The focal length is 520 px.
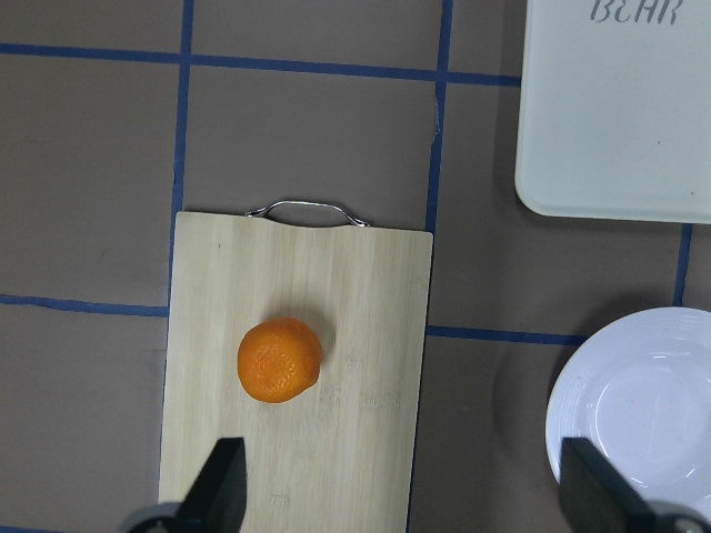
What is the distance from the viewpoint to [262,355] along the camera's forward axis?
424mm

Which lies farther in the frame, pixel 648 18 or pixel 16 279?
pixel 16 279

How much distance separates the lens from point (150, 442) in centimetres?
51.2

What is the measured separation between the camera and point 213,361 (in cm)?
49.5

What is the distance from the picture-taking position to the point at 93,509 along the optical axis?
518 millimetres

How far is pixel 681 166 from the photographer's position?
479mm

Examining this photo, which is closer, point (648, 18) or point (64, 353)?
point (648, 18)

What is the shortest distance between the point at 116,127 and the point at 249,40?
152mm

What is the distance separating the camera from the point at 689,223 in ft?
1.590

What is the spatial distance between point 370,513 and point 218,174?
1.174 ft

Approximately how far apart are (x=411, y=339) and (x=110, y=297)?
295 mm

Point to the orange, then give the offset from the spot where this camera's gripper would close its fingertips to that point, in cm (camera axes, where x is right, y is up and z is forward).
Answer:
[280, 360], offset (-7.6, -1.8, 26.0)

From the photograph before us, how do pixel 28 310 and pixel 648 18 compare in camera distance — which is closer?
pixel 648 18

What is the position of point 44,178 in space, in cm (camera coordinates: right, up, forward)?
(-30.3, 8.8, 49.8)

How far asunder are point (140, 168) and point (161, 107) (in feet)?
0.202

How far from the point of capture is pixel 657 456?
49.0 cm

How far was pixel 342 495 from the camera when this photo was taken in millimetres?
497

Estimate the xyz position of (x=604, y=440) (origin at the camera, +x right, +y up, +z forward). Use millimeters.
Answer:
(234, -163, 488)
